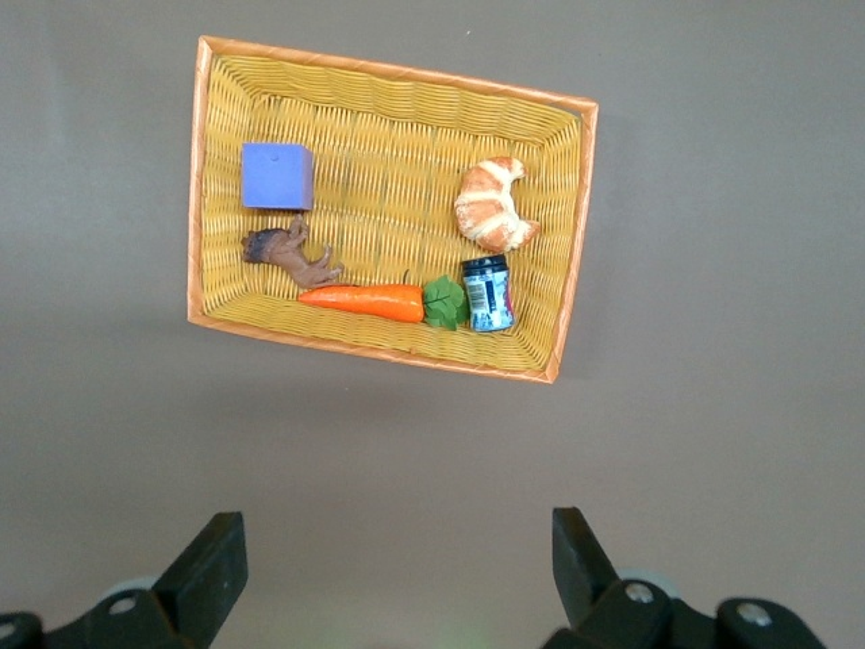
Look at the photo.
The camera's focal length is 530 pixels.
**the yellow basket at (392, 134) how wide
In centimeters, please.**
About 39.6 cm.

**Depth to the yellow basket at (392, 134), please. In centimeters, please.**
About 57.2 cm.

